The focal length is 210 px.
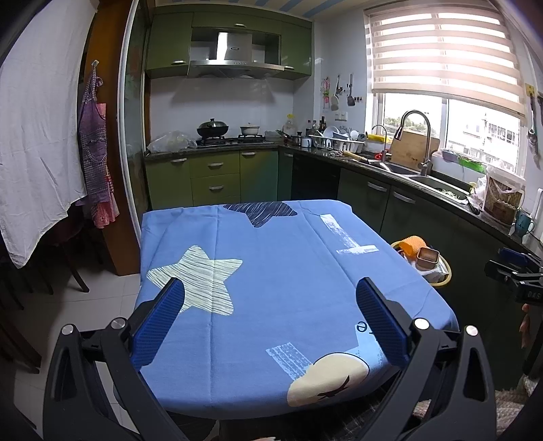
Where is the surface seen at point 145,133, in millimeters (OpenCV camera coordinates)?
(-1223, -877, 1669)

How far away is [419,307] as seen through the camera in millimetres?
297

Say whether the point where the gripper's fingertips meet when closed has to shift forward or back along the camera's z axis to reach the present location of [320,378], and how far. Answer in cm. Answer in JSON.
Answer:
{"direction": "forward", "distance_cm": 7.7}

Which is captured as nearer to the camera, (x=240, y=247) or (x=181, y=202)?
(x=240, y=247)

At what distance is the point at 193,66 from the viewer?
1.430m

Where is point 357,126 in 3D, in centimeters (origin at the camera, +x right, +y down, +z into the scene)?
(82.0, -88.2, 165.6)

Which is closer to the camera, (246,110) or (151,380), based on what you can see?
(151,380)

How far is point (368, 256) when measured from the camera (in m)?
0.458

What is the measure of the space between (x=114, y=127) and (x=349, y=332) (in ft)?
4.616

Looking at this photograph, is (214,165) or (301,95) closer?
(214,165)

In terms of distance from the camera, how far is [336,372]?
21.3 centimetres

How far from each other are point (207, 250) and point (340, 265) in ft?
1.002

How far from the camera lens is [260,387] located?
0.656ft

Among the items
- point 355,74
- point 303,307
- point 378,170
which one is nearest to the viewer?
point 303,307

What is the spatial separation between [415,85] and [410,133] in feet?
1.415

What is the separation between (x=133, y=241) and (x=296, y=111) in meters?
2.266

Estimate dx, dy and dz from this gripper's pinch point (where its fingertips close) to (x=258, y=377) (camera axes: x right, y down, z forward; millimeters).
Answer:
(-14, 165, 82)

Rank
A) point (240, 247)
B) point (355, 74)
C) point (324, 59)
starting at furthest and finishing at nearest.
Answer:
point (324, 59)
point (355, 74)
point (240, 247)

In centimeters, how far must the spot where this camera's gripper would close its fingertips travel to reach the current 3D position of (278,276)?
27.8

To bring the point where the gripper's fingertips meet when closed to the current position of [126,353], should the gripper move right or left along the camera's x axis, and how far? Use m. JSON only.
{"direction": "left", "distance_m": 0.049}

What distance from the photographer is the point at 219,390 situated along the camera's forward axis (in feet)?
0.626

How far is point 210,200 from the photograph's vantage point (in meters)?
1.919

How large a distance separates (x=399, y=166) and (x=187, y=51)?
206.0 cm

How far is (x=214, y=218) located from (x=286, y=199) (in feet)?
4.863

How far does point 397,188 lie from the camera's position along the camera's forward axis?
2.917ft

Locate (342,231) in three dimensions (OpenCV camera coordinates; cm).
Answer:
(21.0, 2.6, 56.6)

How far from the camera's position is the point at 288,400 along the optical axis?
0.187 meters
